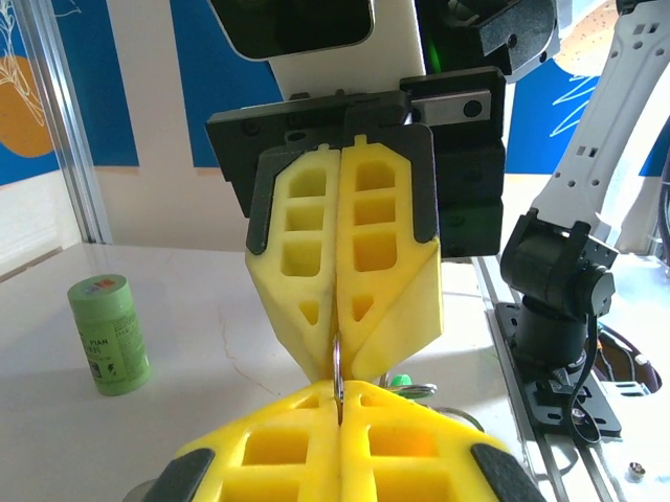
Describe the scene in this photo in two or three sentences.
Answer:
Two pairs of yellow gripper fingers meet over a white table, with a thin metal object held between them. A green cylindrical container stands on the left, and a white and black robot arm is mounted on the right. Behind the table is a wall with blue and pale panels and some orange shapes.
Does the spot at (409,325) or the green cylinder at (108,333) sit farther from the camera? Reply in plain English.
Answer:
Farther: the green cylinder at (108,333)
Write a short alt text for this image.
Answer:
Yellow robot gripper fingers meet tip to tip around a thin metal object above a white work surface.
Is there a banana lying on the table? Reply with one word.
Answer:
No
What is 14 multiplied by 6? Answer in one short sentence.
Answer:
14 multiplied by 6 is 84.
